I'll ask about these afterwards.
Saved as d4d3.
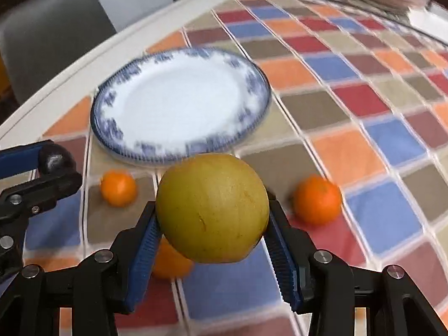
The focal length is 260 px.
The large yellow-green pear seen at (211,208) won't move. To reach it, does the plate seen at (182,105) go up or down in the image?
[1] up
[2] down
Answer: [2]
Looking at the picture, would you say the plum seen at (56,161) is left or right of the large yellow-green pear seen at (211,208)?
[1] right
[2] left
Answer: [2]
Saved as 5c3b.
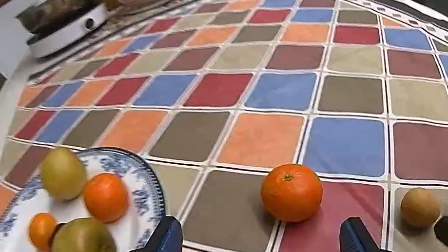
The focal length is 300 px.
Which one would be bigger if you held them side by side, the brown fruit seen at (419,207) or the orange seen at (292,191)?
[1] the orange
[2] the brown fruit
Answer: [1]
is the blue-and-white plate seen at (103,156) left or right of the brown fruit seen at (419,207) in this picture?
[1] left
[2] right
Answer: [1]
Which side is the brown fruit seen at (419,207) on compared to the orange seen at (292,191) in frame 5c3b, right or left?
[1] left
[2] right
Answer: [2]
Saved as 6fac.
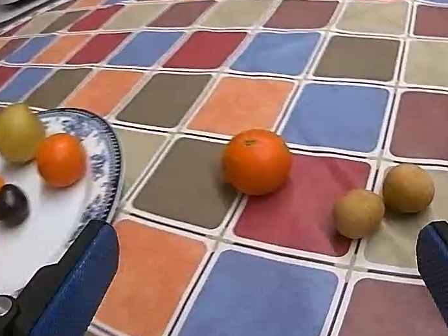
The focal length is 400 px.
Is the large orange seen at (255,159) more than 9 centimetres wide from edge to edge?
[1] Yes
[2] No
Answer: [2]
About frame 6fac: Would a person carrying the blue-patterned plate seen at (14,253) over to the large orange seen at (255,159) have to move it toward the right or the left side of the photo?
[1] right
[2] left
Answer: [1]
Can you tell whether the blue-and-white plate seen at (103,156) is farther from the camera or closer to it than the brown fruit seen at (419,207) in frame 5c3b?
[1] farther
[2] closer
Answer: [1]
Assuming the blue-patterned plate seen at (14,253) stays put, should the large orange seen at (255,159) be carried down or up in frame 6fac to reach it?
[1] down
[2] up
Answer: [1]
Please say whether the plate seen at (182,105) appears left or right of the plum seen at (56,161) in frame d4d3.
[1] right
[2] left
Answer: [1]
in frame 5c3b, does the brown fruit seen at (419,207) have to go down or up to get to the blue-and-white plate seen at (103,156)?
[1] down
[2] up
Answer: [2]
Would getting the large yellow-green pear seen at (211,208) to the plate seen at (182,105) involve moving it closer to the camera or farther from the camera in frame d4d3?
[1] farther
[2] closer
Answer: [1]
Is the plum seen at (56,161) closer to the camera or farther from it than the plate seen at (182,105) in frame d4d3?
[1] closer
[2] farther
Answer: [1]
